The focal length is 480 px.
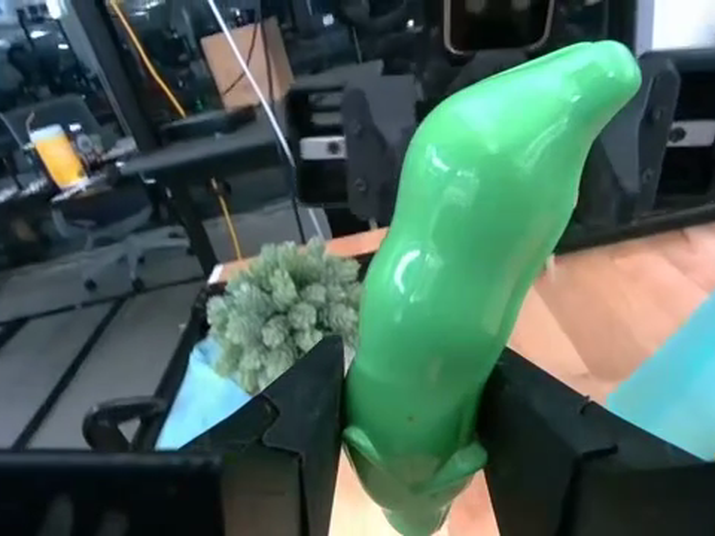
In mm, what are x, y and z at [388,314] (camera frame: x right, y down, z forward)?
(5, 8, 78)

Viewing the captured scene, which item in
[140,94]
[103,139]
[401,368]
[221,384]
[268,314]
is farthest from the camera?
[103,139]

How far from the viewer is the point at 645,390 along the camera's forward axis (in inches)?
11.83

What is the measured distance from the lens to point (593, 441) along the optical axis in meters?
0.061

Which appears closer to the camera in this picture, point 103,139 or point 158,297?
point 103,139

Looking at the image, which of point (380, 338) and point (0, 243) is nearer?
point (380, 338)

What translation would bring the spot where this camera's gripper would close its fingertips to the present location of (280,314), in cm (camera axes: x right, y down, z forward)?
(-7.1, 1.6, 26.8)

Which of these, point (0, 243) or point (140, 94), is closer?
point (140, 94)

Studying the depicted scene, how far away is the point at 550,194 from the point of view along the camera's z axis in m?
0.070

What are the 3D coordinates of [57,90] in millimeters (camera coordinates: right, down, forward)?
(-2020, -1199, 3242)

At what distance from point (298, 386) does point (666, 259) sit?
54.9 centimetres

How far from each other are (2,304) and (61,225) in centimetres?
68.4

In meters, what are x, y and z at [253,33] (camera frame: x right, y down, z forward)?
(-0.188, -0.427, 0.880)

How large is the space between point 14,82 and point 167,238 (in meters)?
1.521

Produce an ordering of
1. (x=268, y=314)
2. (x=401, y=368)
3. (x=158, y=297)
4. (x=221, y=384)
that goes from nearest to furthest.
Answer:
(x=401, y=368), (x=268, y=314), (x=221, y=384), (x=158, y=297)

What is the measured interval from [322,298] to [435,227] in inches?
12.04

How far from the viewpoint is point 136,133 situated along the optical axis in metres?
0.896

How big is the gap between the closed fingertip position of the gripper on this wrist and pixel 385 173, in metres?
0.106

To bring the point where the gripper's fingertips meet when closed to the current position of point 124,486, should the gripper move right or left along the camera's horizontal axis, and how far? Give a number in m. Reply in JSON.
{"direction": "left", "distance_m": 0.028}

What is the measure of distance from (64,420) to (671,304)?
2.043m

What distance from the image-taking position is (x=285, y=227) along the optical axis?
2816 millimetres

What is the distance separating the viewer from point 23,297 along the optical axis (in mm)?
2991

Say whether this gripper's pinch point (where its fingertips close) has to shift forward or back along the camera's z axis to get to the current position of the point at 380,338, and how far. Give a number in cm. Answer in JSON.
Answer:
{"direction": "back", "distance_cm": 3.0}

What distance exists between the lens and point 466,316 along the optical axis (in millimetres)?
76

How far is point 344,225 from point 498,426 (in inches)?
31.13

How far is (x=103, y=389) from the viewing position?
1.950m

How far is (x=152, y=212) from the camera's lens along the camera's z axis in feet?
9.662
